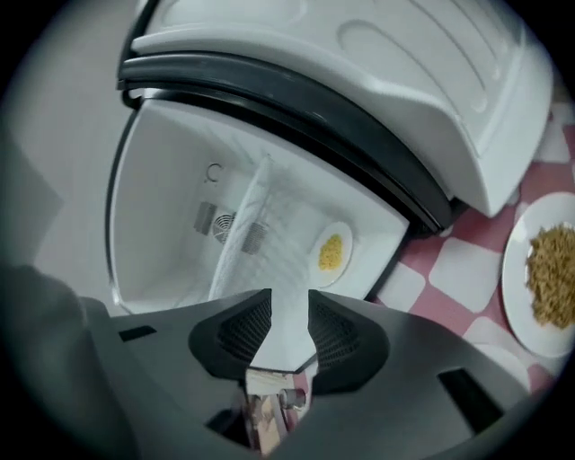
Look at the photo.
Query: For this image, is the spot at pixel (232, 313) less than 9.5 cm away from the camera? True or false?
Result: True.
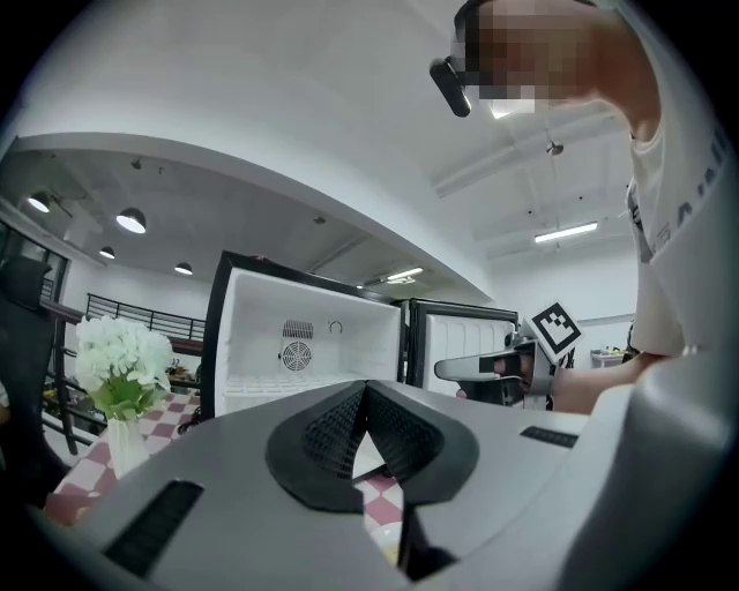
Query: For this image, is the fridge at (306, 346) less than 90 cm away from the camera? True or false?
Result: True.
